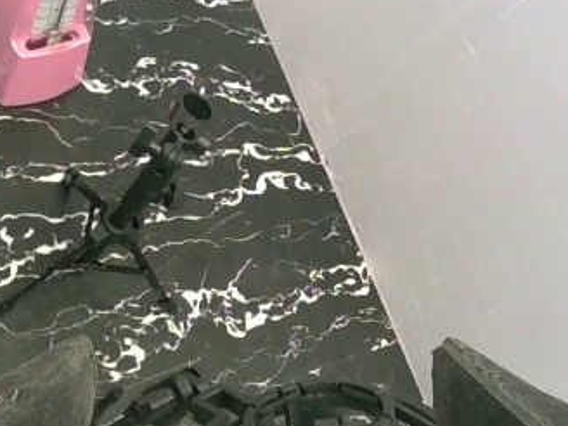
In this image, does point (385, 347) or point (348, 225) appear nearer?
point (385, 347)

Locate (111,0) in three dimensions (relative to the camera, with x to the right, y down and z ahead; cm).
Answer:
(-19.4, -23.7, 77.5)

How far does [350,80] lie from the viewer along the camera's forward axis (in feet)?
2.648

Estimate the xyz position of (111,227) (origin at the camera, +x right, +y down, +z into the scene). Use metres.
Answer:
(-0.135, 0.012, 0.531)

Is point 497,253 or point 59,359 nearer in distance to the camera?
point 59,359

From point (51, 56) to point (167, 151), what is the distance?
234 mm

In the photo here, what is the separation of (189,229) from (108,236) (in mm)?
152

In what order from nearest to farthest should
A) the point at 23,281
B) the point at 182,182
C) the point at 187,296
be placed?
the point at 23,281
the point at 187,296
the point at 182,182

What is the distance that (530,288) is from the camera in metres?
0.662

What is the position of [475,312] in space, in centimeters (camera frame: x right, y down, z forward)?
(20.0, 10.5, 71.1)

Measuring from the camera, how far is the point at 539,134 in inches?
25.27

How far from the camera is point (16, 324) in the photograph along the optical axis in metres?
0.553

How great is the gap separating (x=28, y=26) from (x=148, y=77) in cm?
17.6

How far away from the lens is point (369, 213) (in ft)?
2.645

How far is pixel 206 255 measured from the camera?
2.259 feet

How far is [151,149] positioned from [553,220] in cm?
38.8

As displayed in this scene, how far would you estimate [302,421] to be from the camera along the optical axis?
25.1 cm

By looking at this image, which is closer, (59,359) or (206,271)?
(59,359)

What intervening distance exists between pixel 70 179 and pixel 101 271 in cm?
9.7

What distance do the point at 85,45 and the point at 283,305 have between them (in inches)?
12.71

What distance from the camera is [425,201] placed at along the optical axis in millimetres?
746

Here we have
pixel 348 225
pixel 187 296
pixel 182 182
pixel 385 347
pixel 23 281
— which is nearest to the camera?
pixel 23 281

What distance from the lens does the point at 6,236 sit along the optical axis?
583mm
